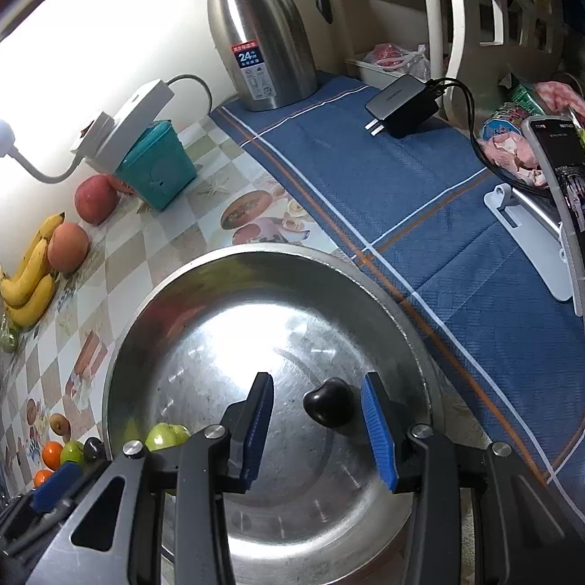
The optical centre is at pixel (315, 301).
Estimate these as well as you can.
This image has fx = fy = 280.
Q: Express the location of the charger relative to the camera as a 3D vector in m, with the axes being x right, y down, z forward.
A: (0.091, -0.201, 0.208)
